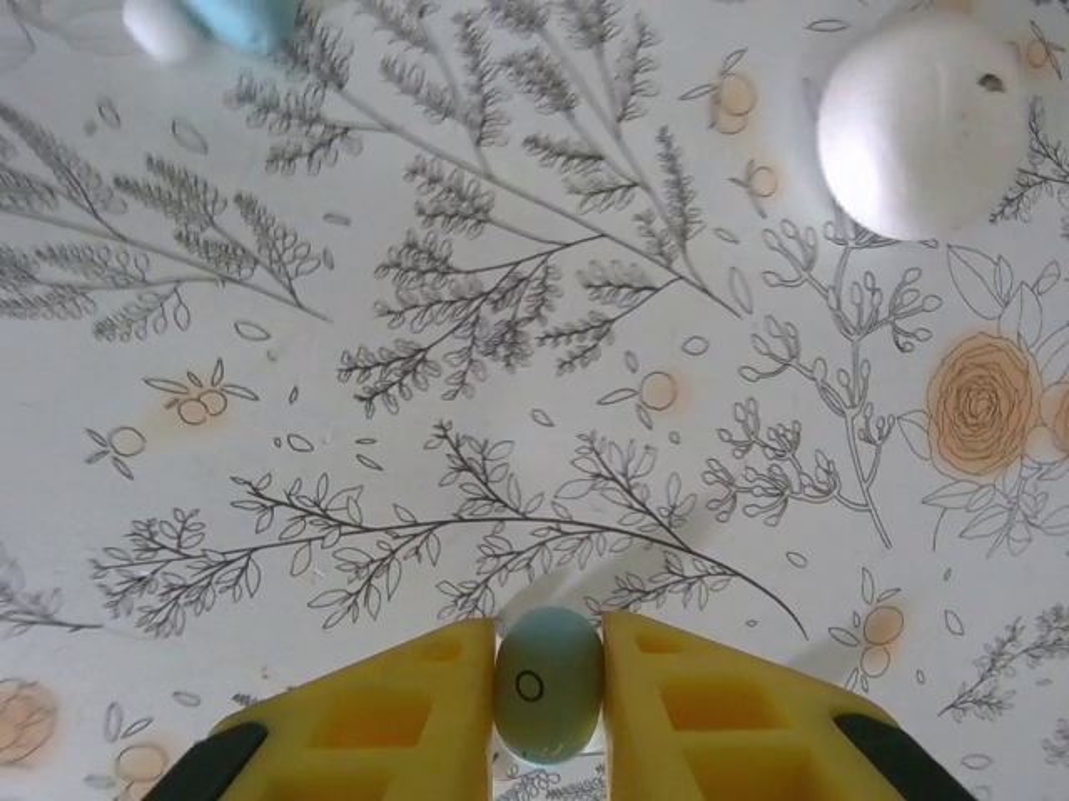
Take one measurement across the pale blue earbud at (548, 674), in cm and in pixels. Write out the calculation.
Physical size ≈ 2.1 cm
Opposite edges: (548, 606), (548, 765)
Size in pixels = 765 - 606 = 159 px
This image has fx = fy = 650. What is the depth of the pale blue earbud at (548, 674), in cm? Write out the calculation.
Depth = focal length × physical size / size in pixels = 650 × 2.1 / 159 = 8.6 cm
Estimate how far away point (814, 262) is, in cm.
15.7
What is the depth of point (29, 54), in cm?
11.2
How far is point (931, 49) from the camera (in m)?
0.137
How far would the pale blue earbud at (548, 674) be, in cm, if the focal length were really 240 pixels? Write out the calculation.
Depth = focal length × physical size / size in pixels = 240 × 2.1 / 159 = 3.2 cm
